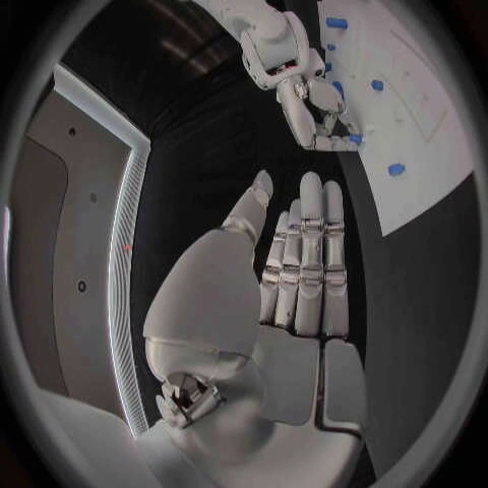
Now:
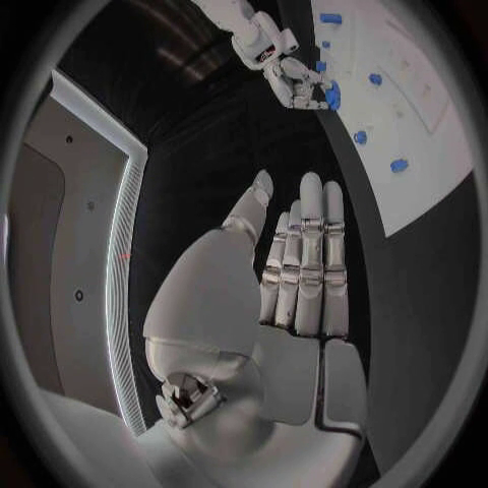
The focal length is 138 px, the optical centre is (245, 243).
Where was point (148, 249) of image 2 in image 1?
[151, 241]
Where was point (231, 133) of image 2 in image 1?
[234, 128]
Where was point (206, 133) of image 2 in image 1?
[210, 127]
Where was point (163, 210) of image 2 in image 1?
[165, 203]
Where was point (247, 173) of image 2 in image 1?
[250, 168]
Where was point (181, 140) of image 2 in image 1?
[184, 133]
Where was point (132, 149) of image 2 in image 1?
[135, 141]
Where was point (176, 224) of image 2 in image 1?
[178, 216]
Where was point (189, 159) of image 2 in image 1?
[192, 152]
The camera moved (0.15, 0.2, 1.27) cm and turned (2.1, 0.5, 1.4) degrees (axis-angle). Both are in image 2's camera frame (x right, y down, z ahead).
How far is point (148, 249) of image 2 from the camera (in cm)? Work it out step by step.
In image 1: (151, 241)
Lens distortion: too large to triangulate
Depth by eye ≈ 93.0 cm
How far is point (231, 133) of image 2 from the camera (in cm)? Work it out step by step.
In image 1: (234, 128)
Lens distortion: too large to triangulate
Depth by eye ≈ 84.0 cm
